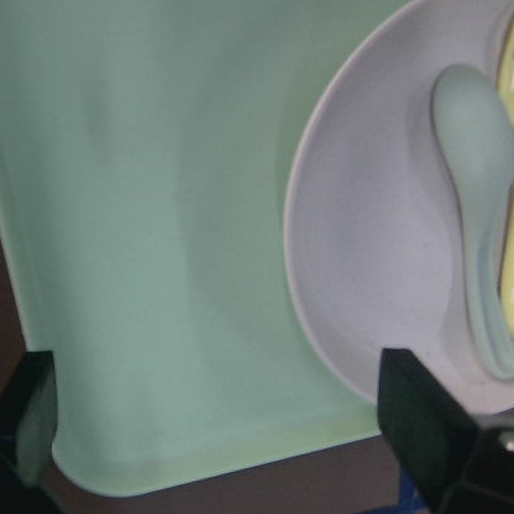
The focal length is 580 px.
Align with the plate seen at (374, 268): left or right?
right

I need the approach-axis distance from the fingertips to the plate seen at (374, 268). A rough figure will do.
4 inches

